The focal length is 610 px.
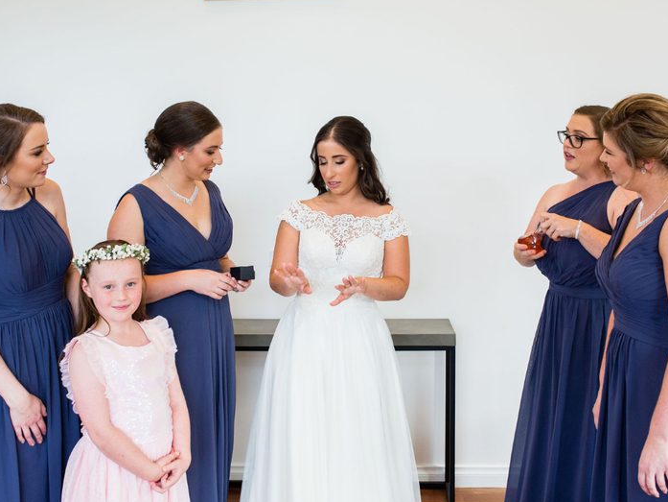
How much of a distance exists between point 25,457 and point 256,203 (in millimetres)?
1737

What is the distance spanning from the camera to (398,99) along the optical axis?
326 cm

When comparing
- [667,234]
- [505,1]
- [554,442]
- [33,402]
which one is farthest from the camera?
[505,1]

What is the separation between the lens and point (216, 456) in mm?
2472

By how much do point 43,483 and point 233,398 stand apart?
775 mm

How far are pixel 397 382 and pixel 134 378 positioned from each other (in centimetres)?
107

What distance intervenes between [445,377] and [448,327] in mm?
397

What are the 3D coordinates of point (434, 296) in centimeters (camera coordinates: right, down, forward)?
(56, 25, 340)

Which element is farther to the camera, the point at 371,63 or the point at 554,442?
the point at 371,63

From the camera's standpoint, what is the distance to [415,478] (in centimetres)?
253

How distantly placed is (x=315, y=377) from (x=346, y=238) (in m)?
0.56

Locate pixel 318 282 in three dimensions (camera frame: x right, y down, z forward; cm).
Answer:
(-6, 13, 248)

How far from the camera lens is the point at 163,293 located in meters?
2.27

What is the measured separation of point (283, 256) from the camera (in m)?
2.48

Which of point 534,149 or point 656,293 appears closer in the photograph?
point 656,293

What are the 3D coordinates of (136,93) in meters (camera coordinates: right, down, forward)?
(-1.07, -0.85, 3.29)

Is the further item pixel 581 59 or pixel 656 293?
pixel 581 59

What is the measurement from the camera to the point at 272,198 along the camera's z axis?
11.0 ft

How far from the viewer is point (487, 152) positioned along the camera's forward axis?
129 inches

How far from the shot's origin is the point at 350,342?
7.93ft

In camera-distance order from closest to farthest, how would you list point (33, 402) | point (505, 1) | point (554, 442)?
point (33, 402), point (554, 442), point (505, 1)

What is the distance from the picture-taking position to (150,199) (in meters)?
2.28

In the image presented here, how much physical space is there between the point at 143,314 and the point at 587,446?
5.70 feet
